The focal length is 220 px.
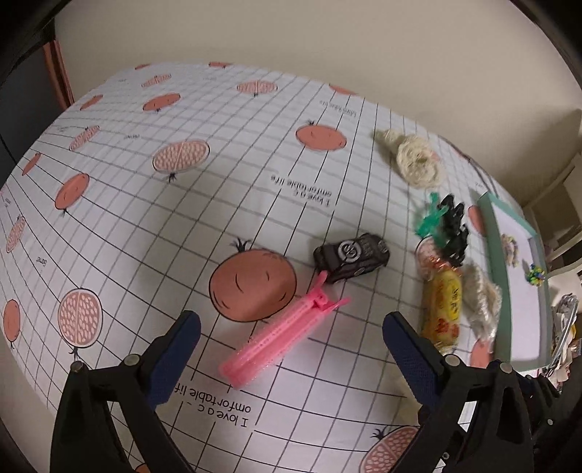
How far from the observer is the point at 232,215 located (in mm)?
203

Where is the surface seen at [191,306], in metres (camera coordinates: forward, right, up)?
(0.163, -0.078, -0.045)

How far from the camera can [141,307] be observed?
15.5cm

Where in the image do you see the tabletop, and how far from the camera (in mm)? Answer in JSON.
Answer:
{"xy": [145, 218], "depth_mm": 188}

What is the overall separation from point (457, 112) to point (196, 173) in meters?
0.551

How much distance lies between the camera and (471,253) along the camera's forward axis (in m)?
0.233

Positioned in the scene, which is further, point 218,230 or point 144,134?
point 144,134

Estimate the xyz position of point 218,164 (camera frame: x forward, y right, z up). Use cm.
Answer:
(22.8, -7.9, 9.6)

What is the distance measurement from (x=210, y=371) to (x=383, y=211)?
0.757 ft

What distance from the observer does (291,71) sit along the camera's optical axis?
406 millimetres

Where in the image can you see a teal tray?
[499,269]

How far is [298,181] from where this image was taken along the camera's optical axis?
0.232 meters

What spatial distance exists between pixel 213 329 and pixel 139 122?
0.333 metres

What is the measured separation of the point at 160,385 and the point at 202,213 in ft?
0.545

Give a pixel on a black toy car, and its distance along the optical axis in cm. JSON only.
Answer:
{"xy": [351, 255], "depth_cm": 17.0}

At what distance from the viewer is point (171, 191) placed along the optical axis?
205 mm

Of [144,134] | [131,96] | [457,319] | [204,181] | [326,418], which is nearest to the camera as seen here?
[326,418]

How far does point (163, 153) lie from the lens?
0.745 feet

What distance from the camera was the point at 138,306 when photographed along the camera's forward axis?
154mm

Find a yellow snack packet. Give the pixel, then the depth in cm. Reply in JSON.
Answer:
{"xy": [442, 306], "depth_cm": 16.6}

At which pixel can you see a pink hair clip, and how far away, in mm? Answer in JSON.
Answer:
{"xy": [279, 336], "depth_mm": 142}

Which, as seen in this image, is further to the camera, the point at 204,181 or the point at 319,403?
the point at 204,181
